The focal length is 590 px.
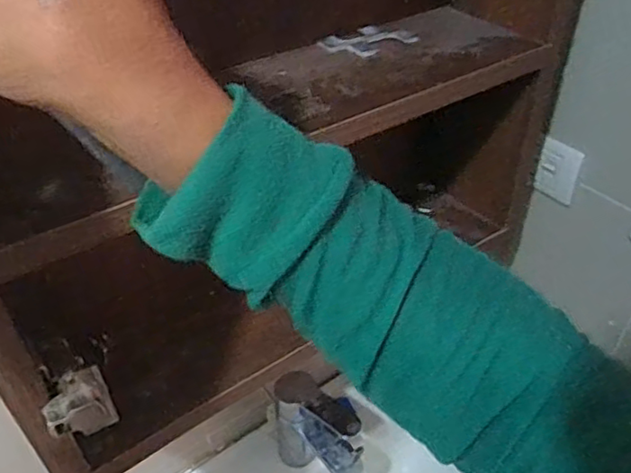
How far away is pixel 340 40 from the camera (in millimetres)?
515

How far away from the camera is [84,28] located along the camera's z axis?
19.4cm

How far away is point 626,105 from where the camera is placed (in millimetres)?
598

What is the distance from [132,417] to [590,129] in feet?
1.899

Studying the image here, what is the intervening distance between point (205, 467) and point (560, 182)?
55.9 cm

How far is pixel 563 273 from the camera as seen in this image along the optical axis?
0.708m

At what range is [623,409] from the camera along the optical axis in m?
0.260

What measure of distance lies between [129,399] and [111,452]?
0.041m

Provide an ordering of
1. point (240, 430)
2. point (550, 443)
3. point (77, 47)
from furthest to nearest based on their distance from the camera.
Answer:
1. point (240, 430)
2. point (550, 443)
3. point (77, 47)

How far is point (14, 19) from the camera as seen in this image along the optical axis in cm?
18.9

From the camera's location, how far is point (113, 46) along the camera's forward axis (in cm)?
19.9

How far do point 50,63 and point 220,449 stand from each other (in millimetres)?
657

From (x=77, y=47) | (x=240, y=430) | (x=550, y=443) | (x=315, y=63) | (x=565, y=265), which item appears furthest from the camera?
(x=240, y=430)

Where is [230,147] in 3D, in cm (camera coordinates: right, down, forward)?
(-3.0, -3.2, 21.9)

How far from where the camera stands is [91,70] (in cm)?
19.7

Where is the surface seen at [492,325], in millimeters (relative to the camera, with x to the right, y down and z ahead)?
(83, 42, 269)

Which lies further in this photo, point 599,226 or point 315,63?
point 599,226

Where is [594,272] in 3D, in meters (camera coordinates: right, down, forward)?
(0.326, 0.042, 0.665)

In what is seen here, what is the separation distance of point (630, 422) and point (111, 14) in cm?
26.8

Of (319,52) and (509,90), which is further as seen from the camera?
(509,90)

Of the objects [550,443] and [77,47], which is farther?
[550,443]

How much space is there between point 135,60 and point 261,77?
283mm

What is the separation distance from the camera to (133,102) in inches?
8.07
